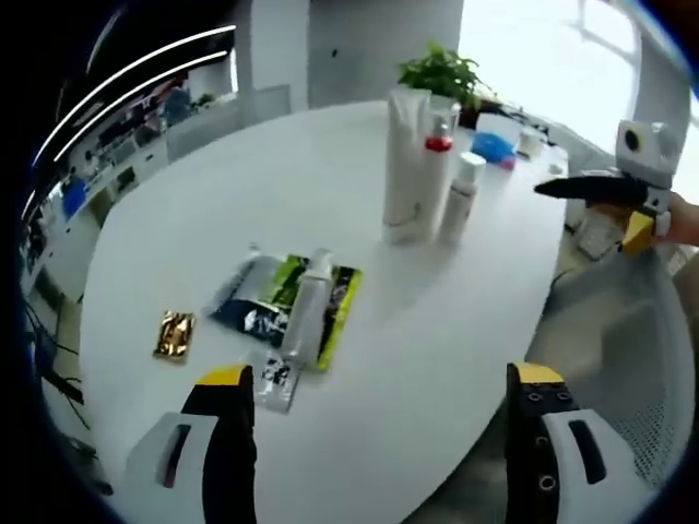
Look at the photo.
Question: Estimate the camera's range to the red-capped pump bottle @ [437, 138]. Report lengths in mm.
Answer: 221mm

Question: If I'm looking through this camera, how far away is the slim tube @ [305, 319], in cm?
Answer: 18.6cm

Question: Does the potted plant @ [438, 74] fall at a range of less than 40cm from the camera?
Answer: no

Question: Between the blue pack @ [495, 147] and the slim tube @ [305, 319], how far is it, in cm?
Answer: 61.2cm

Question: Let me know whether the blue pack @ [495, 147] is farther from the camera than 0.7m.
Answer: no

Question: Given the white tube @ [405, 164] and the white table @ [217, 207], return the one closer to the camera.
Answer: the white tube

